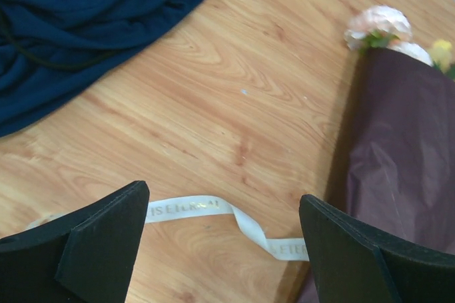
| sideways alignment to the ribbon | 0.052 metres to the left |
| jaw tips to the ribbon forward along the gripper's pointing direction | 0.079 metres |
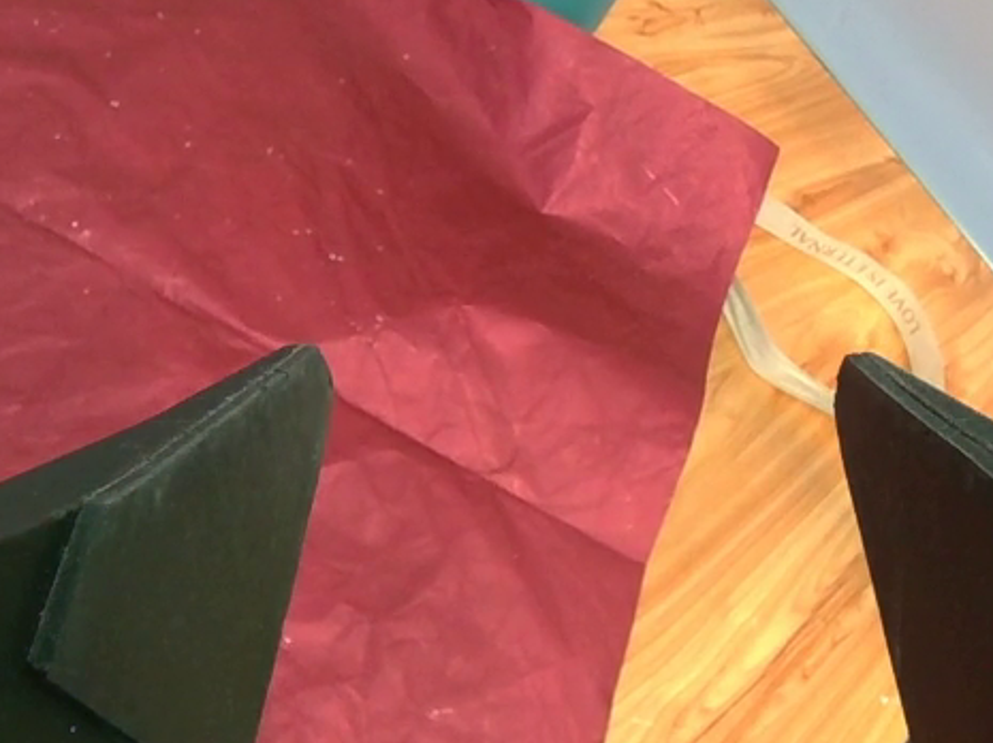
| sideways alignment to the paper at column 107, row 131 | 0.206 metres to the left |
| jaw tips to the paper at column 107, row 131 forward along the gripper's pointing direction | 0.206 metres |
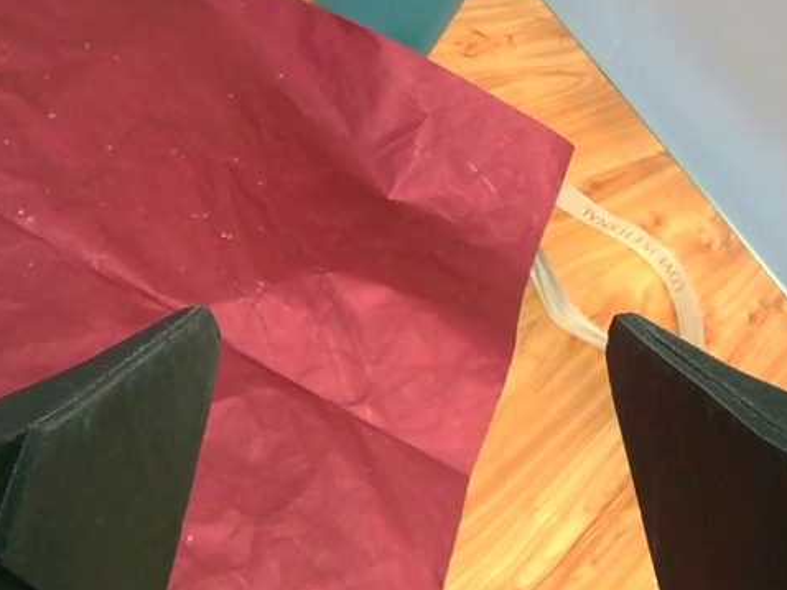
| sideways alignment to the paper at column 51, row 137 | 0.201 metres to the left |
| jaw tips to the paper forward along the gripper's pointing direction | 0.204 metres |
